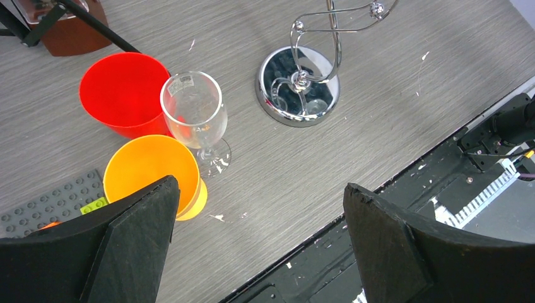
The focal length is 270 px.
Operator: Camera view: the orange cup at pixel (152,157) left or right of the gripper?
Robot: left
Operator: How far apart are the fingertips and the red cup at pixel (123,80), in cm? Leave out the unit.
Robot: 23.9
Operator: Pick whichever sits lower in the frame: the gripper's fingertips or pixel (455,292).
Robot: pixel (455,292)
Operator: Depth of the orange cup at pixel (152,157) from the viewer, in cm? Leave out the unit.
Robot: 28.3
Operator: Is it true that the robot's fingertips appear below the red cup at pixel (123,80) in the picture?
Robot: yes
